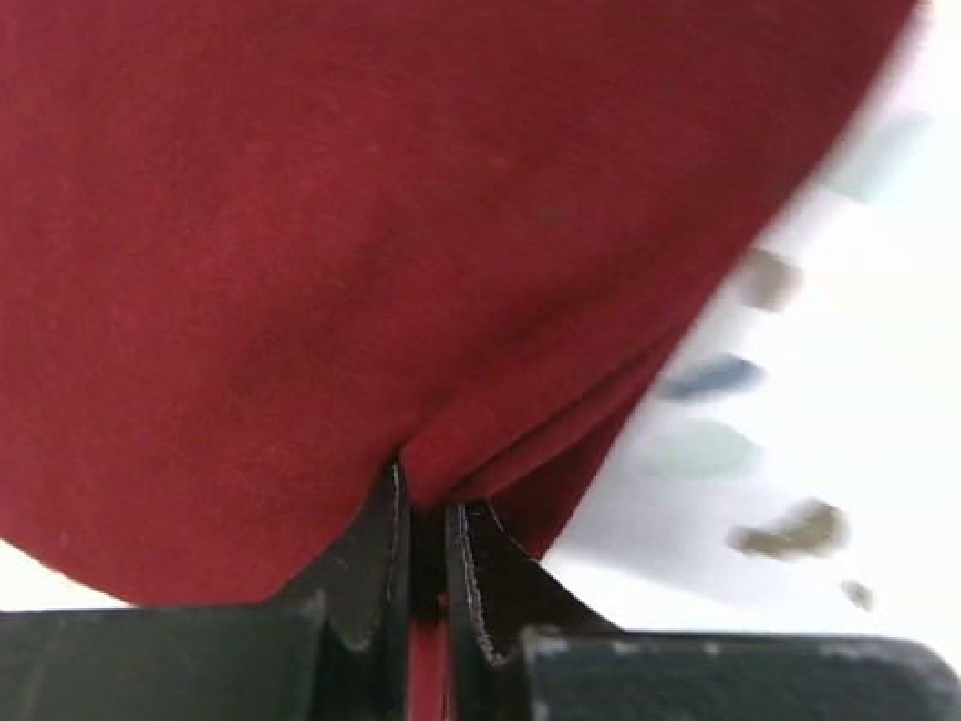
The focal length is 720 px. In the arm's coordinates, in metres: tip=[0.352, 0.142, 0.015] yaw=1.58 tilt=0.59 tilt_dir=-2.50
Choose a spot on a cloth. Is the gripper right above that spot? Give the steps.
Cloth: at (212, 232)
Where the gripper would land: (438, 474)
Gap right in the image ≈ -0.045 m
Gap up in the image ≈ 0.049 m
Image right, in the arm's axes = (cos(yaw), sin(yaw)) = (cos(1.58), sin(1.58)) = (-0.009, 1.000)
Image up, in the arm's axes = (-sin(yaw), cos(yaw)) = (-1.000, -0.009)
Move = gap right × image right + gap up × image up = -0.045 × (-0.009, 1.000) + 0.049 × (-1.000, -0.009) = (-0.049, -0.045) m
New position = tip + move = (0.352, 0.142) + (-0.049, -0.045) = (0.303, 0.097) m
Length of the move = √((-0.049)² + (-0.045)²) = 0.067 m
Lined up (within 0.02 m)? 0.067 ≥ 0.02, so no
